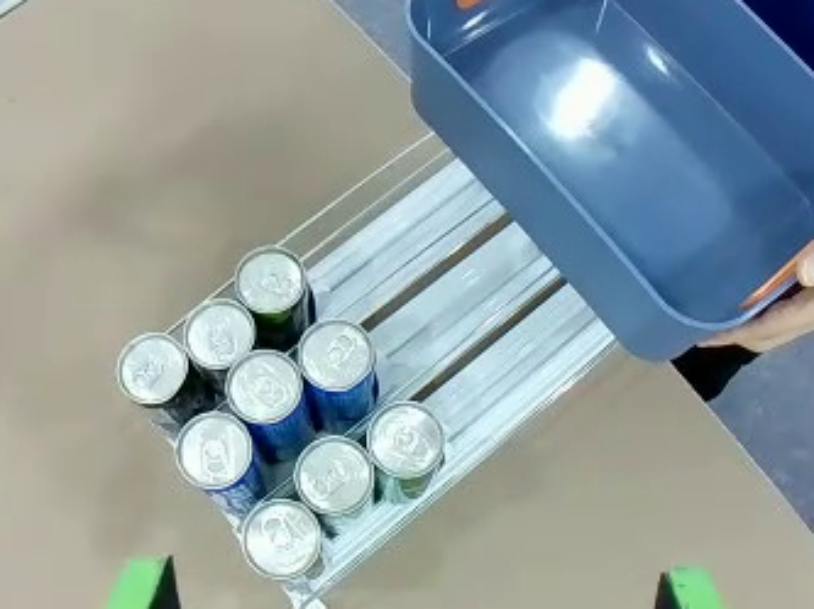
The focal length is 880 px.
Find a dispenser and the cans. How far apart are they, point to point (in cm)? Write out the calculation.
Dispenser: pixel (475, 282), depth ≈ 75.3 cm
Cans: pixel (270, 431), depth ≈ 58.8 cm
Difference in the image plane ≈ 18.8 cm
Depth difference = 75.3 - 58.8 = 16.5 cm
Total distance = sqrt(difference in the image plane^2 + depth difference^2) = sqrt(18.8^2 + 16.5^2) = 25.0 cm
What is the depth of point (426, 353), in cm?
73.3
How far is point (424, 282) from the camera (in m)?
0.757
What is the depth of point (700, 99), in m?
0.579
